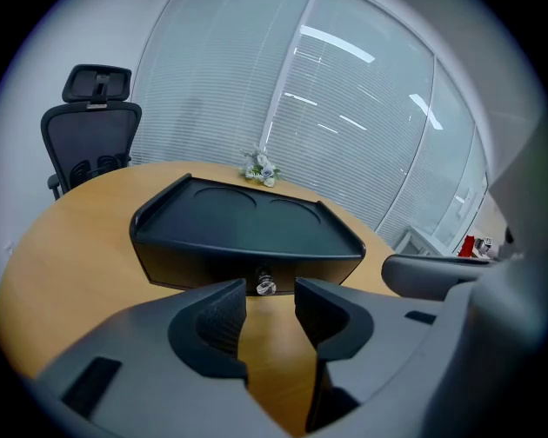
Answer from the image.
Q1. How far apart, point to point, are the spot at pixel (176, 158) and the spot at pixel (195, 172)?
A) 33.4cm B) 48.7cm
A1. B)

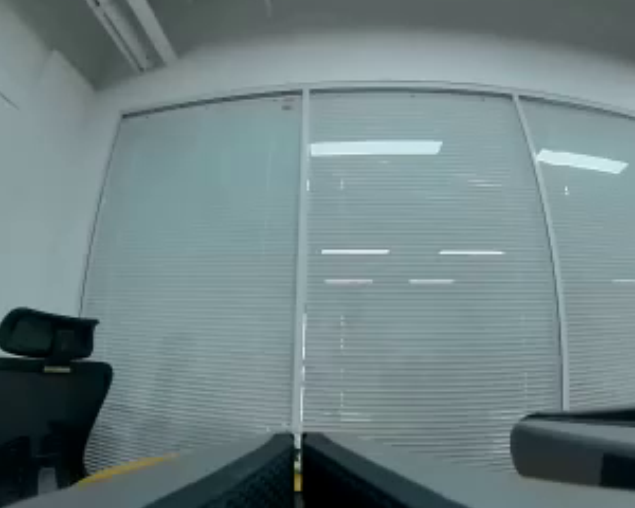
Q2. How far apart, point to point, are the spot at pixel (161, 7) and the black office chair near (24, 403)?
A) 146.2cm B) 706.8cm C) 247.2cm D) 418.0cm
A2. C)

